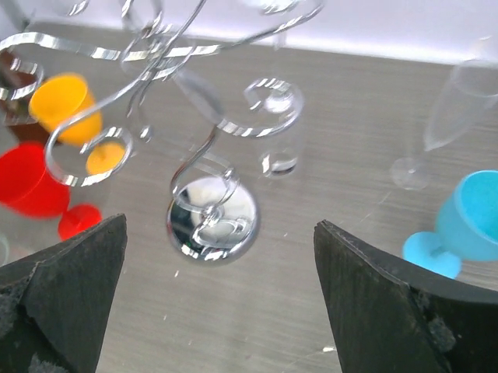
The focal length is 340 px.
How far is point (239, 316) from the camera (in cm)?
46.3
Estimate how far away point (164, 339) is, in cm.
45.9
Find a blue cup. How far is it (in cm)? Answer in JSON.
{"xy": [492, 224], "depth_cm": 37.8}
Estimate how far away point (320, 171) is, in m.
0.559
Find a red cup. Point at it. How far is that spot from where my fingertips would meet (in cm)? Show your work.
Where the fingertips would meet: pixel (216, 225), depth ≈ 14.9 cm
Red cup: pixel (33, 201), depth ≈ 40.9 cm
Forward = object depth - fingertip depth = 40.9 - 14.9 = 26.0 cm
Right of the fingertips ≈ -23.0 cm
Down from the fingertips ≈ 0.0 cm
Total distance = sqrt(forward^2 + right^2 + down^2) = sqrt(26.0^2 + (-23.0)^2 + 0.0^2) = 34.7 cm
